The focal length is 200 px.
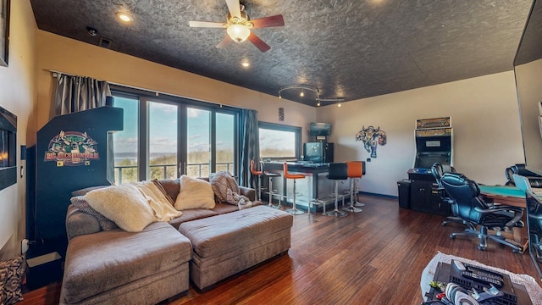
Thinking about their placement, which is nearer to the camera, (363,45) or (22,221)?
(22,221)

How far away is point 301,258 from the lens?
254cm

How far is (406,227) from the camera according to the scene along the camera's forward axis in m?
3.55

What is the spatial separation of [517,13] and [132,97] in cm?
550

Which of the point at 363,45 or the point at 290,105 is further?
the point at 290,105

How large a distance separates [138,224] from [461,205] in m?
4.33

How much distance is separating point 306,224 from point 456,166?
3.96m

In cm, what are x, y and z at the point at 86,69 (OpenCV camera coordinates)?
(-277, -125, 305)

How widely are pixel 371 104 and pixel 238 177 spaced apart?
4441 millimetres

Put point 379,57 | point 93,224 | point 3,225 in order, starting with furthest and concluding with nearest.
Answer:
point 379,57 → point 93,224 → point 3,225

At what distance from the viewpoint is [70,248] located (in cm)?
174

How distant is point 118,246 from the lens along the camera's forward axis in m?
1.77

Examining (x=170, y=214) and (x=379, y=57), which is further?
(x=379, y=57)

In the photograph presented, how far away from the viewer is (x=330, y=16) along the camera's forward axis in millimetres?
2473

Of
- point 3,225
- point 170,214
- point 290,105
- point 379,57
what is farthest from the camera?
point 290,105

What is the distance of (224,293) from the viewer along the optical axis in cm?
191

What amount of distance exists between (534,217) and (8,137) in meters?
4.11

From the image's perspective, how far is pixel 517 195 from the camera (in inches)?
105

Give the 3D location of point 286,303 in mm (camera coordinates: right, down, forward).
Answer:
(137, 1322, 1776)

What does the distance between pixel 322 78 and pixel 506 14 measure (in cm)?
269

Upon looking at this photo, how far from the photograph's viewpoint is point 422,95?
5.17m

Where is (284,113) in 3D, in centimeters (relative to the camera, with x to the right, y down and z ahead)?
(43, -122, 628)

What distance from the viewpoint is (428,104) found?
5078 mm
